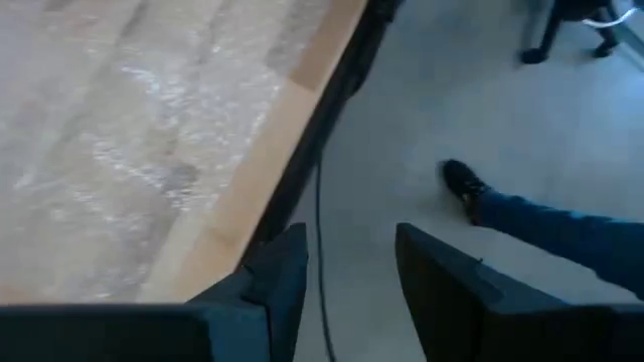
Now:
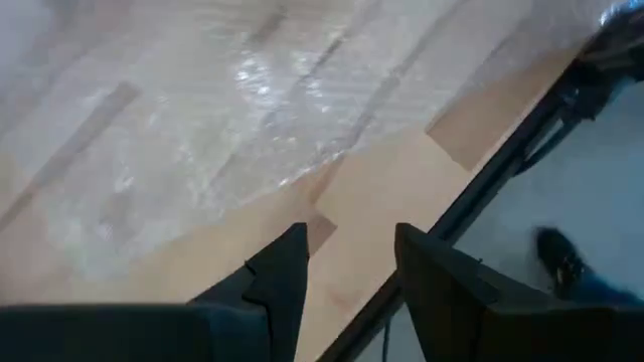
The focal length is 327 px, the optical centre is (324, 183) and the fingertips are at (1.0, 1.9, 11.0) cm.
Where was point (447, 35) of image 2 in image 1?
out of view
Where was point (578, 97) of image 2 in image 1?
[384, 8]
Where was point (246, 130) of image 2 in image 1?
[76, 86]
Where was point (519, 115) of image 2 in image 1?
[342, 39]
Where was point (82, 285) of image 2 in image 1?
out of view
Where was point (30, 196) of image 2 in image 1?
out of view
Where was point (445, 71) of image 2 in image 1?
[266, 6]
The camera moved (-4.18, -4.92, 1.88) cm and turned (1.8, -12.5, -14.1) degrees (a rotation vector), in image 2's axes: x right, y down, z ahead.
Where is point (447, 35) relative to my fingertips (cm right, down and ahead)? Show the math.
In image 1: out of view, so can't triangulate
Depth by eye: about 23.4 cm
Right of the camera = (x - centre x) * depth / focal length = (447 - 324) * 23.4 / 327 = 8.8 cm
Down from the camera = (y - centre y) * depth / focal length = (35 - 183) * 23.4 / 327 = -10.6 cm
From the fingertips = (right, down, depth) - fingertips = (8.8, -10.6, 23.4) - (1.0, 1.9, 11.0) = (7.8, -12.5, 12.4) cm
Would closing now pinch that exact spot? no
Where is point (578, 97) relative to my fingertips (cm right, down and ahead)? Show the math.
In image 1: (384, 8)
Lens distortion: small
Corrected for the turn = (384, 8) rotated by (-1.8, 12.5, 14.1) degrees = (504, 37)
Disparity in x = 504 - 578 = -74 px
Pixels from centre = 504 - 324 = 180 px
Depth = (focal length * move right - pixels from centre * move ahead) / disparity = (327 * (-4.18) - 180 * 1.88) / (-74) = (-1366.86 - 338.4) / (-74) = -1705.26 / (-74) = 23.0 cm
Right of the camera: about 18.1 cm
Down from the camera: about -6.2 cm
From the fingertips = (right, down, depth) - fingertips = (18.1, -6.2, 23.0) - (1.0, 1.9, 11.0) = (17.1, -8.1, 12.0) cm
Would closing now pinch that exact spot? no
